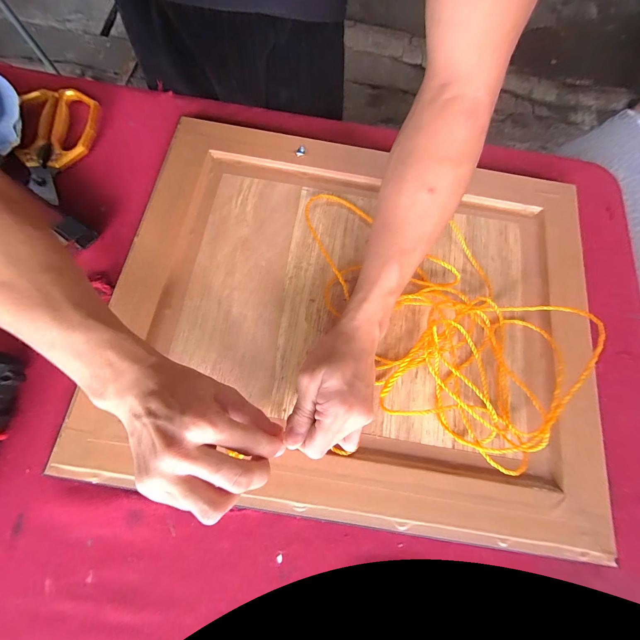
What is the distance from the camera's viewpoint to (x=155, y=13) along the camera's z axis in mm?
332

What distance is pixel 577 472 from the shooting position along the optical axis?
26.0 cm

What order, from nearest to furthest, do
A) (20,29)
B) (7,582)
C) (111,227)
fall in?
(7,582), (111,227), (20,29)

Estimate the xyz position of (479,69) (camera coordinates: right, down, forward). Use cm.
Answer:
(11.1, -17.5, 19.5)

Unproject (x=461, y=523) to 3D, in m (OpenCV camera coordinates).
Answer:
(0.131, 0.187, 0.258)

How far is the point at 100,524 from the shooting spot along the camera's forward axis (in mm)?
253

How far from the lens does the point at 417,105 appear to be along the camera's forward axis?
0.23m

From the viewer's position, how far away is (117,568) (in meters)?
0.24

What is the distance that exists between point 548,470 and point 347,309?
9.79 inches

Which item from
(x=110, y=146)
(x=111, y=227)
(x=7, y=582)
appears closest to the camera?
(x=7, y=582)

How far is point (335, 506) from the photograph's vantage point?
24.9cm

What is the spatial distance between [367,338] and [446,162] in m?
0.16

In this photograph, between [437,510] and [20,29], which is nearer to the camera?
[437,510]

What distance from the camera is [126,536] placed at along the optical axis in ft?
0.82

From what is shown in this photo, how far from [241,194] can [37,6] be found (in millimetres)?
2240

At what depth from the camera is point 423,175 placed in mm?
231

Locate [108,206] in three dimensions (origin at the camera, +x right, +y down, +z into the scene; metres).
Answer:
(-0.256, -0.138, 0.338)

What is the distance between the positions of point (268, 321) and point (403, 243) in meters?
0.15

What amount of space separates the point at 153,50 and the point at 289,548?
600 mm

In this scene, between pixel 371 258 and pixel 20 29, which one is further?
pixel 20 29

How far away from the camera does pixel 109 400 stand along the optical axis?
0.20 metres

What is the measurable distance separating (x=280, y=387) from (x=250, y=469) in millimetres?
98
